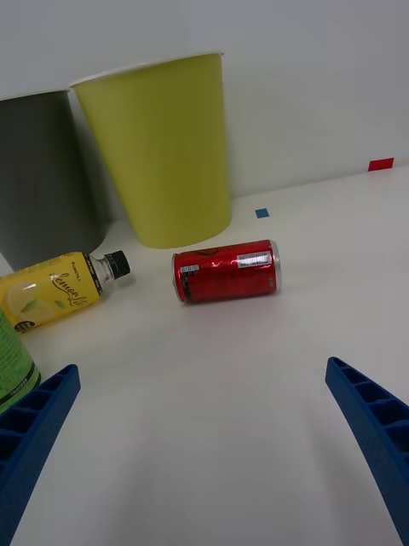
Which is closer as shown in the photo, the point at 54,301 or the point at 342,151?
the point at 54,301

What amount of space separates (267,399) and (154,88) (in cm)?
33.7

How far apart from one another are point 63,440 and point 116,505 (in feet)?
0.228

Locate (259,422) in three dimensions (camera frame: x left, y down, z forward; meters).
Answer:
(-0.038, 0.100, 0.224)

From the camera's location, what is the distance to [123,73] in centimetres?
35.6

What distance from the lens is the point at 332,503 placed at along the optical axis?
0.575ft

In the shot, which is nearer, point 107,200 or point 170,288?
point 170,288

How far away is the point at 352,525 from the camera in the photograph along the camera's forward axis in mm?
166

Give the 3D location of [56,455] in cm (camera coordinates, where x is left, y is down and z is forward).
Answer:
(10.2, 12.7, 23.1)

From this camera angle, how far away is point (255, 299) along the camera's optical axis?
34.5 centimetres

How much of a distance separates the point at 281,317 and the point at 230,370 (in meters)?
0.077

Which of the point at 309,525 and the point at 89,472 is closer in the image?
the point at 309,525

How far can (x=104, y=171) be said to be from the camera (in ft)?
1.924

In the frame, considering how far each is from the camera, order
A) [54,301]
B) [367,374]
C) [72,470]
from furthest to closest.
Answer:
1. [54,301]
2. [367,374]
3. [72,470]

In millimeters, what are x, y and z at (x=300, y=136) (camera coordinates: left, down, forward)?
(-170, -242, 584)

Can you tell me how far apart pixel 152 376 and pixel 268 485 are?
0.124 meters

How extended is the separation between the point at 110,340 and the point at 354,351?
0.726ft

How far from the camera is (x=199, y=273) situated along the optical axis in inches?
12.87

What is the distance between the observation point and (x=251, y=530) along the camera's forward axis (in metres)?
0.172

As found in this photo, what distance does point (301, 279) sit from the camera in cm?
36.0

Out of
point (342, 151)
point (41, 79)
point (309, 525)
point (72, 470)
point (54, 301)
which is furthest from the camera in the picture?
point (342, 151)

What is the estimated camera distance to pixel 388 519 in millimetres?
166

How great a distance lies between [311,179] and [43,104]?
456mm
